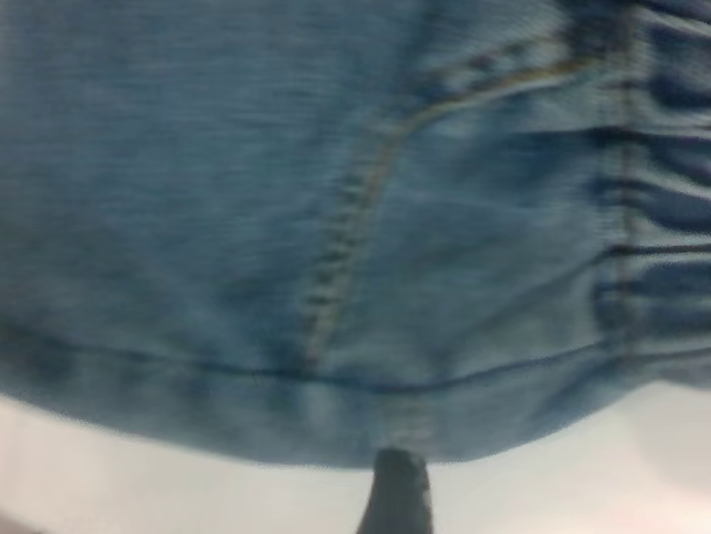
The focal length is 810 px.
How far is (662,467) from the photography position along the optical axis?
0.218 m

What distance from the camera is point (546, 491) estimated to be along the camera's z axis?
0.773 ft

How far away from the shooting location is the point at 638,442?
219 millimetres

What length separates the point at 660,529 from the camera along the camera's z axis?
22.2 cm

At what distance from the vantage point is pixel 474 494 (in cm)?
24.8

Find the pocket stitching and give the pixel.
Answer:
(351,240)

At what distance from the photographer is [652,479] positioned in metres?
0.220

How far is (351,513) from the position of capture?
0.269 m
